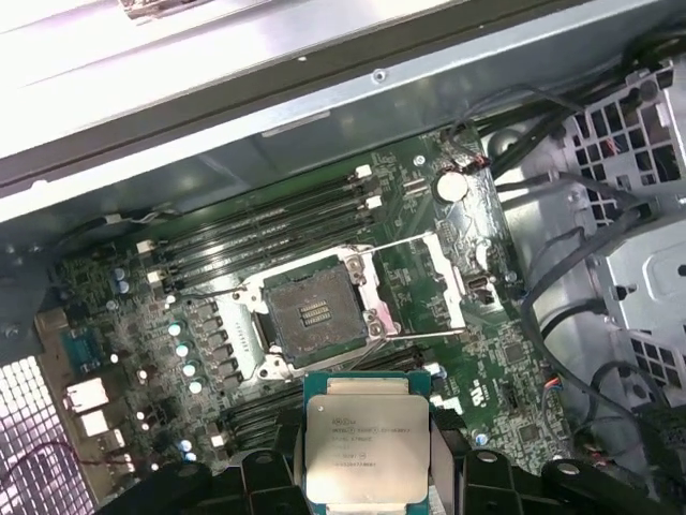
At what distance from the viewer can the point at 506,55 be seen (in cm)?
15.0

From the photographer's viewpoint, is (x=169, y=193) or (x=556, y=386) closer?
(x=169, y=193)

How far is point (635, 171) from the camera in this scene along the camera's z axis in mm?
246

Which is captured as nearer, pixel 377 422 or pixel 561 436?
pixel 377 422

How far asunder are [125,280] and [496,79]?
258 millimetres

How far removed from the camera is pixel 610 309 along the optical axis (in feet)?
0.72

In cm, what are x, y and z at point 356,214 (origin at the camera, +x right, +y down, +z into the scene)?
(0.9, -3.3, 28.6)

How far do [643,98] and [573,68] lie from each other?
43 millimetres

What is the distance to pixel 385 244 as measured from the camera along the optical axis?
0.29 metres

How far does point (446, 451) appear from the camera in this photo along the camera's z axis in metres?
0.12

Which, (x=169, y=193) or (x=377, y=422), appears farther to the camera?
(x=169, y=193)

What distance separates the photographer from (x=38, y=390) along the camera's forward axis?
24.6 cm

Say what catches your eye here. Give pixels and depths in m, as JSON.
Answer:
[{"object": "green motherboard", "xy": [503, 370], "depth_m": 0.297}, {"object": "cpu", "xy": [368, 441], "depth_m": 0.142}, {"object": "socket", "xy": [311, 311], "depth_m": 0.289}]

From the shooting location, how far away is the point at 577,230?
12.06 inches

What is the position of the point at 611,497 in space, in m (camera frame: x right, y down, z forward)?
(0.058, 0.051, 0.091)

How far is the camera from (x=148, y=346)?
0.29 m

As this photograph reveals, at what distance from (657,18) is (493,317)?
0.19 metres

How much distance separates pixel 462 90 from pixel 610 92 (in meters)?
0.11
